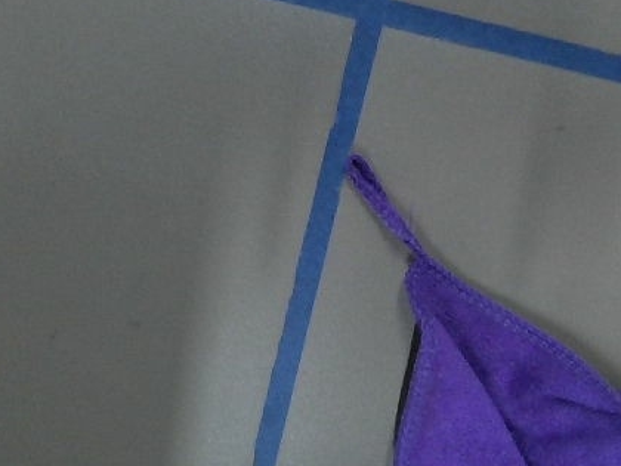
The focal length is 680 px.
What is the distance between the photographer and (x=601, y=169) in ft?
0.874

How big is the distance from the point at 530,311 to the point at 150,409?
15.8cm

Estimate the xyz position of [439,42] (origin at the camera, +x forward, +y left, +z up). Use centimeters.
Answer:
(26.1, -4.9, 7.2)

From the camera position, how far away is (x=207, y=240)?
268mm

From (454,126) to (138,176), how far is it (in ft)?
0.405

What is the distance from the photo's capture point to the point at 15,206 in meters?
0.267

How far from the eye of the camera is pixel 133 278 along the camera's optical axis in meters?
0.270

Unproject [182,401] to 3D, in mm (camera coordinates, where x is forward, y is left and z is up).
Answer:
(274, 52, -68)

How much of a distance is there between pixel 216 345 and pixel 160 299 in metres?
0.029

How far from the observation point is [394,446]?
0.916ft

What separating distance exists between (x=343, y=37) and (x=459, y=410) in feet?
0.487

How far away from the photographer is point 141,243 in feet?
0.880

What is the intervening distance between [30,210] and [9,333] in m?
0.050

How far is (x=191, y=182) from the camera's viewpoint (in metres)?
0.266

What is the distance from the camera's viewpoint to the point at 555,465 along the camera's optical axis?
0.269 m

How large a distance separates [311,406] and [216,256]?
0.236 feet

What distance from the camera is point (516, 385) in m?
0.270

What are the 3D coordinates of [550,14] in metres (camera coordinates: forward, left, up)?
(0.260, -0.090, 0.082)
